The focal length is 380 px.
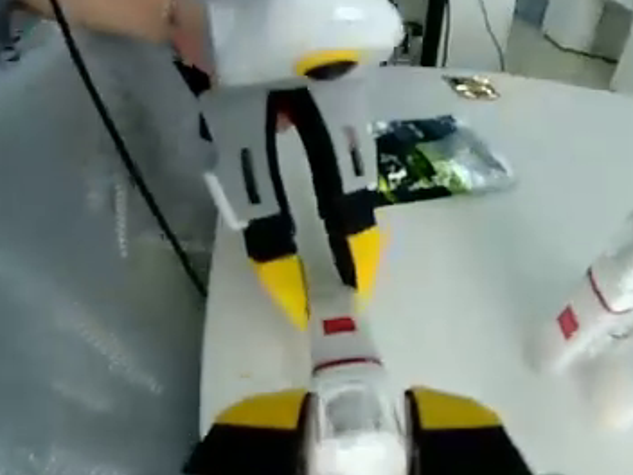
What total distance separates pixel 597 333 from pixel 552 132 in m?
0.32

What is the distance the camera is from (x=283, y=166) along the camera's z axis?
0.32 metres

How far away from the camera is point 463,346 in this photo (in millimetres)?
210

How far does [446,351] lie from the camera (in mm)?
208

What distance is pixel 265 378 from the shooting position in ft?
0.66

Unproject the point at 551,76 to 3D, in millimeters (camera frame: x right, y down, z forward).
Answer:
(1694, -1185, 2185)

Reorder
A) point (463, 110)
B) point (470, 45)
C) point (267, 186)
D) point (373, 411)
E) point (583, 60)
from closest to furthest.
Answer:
point (373, 411), point (267, 186), point (463, 110), point (470, 45), point (583, 60)

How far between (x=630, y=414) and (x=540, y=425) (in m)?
0.06

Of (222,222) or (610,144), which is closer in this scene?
(222,222)

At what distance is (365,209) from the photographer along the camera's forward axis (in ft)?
0.67

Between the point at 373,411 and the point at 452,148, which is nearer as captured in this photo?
the point at 373,411

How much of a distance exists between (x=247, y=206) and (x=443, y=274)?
0.468ft

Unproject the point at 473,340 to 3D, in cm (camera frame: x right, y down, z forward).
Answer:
(9.6, 6.5, 21.2)

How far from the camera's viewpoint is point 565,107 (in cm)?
41.5

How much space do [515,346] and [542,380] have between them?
0.096 ft

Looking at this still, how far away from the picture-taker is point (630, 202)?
0.29 m

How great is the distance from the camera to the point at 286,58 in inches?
4.71

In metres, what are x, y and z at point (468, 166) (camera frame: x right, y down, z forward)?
(0.137, -0.064, 0.317)

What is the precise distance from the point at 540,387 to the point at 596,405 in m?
0.04

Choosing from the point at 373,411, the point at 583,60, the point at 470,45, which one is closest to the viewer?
the point at 373,411

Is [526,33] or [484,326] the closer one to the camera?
[484,326]

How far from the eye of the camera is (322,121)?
7.34 inches

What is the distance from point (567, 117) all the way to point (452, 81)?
0.538ft
